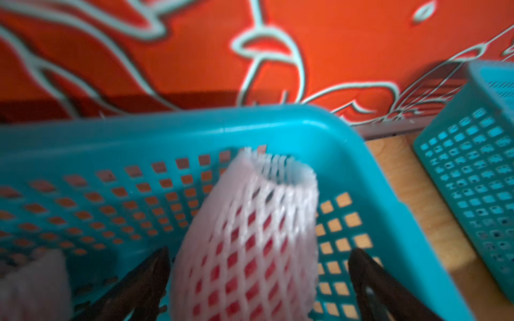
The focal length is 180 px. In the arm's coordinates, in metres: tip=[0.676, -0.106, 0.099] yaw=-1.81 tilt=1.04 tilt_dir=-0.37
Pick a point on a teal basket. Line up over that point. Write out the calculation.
Teal basket: pixel (106, 185)
Spot straight below the gripper: (260, 256)
Gap right in the picture ~ -0.076 m
Gap up in the picture ~ 0.026 m
Picture right, in the arm's axes = (cos(yaw), sin(yaw)) = (cos(-1.81), sin(-1.81)) = (-0.237, -0.972)
Picture up, in the arm's axes = (-sin(yaw), cos(yaw)) = (0.972, -0.237)
Move = gap right * picture right + gap up * picture up = -0.076 * (-0.237, -0.972) + 0.026 * (0.972, -0.237) = (0.043, 0.068) m
Target = tip + move = (0.676, -0.106) + (0.043, 0.068) = (0.719, -0.038) m
Length of the move = sqrt(0.043**2 + 0.068**2) = 0.080 m
Lined up to begin with (within 0.02 m)? 0.080 >= 0.02, so no
